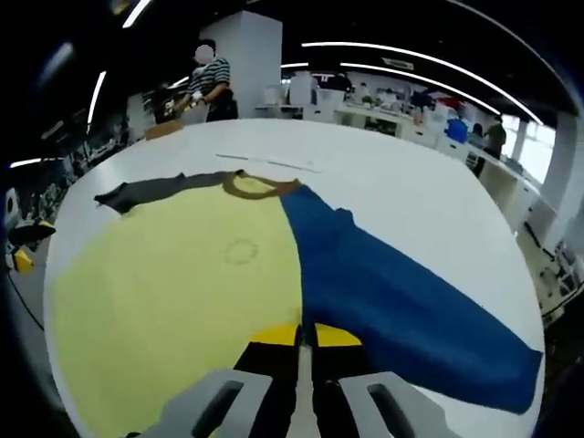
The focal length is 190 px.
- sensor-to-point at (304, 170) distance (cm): 35.4
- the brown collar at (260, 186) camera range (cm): 28.6
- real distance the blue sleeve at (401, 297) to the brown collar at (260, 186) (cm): 24.2
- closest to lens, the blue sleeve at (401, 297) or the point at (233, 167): blue sleeve at (401, 297)
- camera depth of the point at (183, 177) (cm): 33.9
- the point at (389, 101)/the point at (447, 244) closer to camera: point at (447, 244)
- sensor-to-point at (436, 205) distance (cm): 28.3
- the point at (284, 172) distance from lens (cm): 34.4
